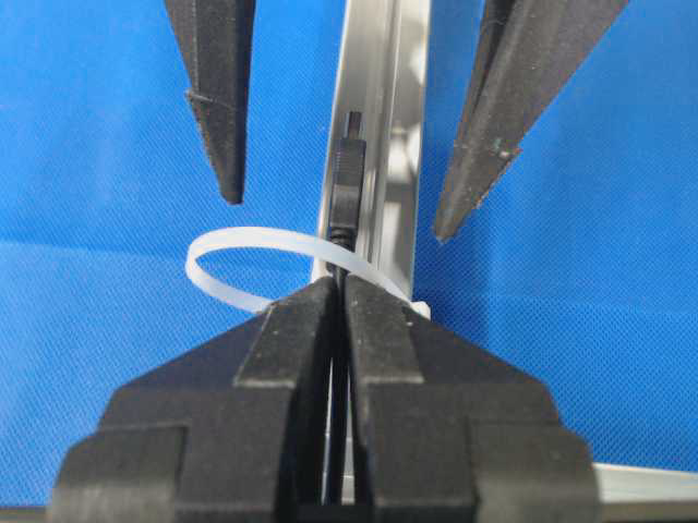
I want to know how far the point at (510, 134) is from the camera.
0.113 m.
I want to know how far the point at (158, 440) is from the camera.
0.074 m.
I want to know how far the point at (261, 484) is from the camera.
0.069 m.
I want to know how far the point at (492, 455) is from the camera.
0.072 m.
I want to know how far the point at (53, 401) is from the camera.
0.214 m.
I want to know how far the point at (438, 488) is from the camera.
0.069 m.
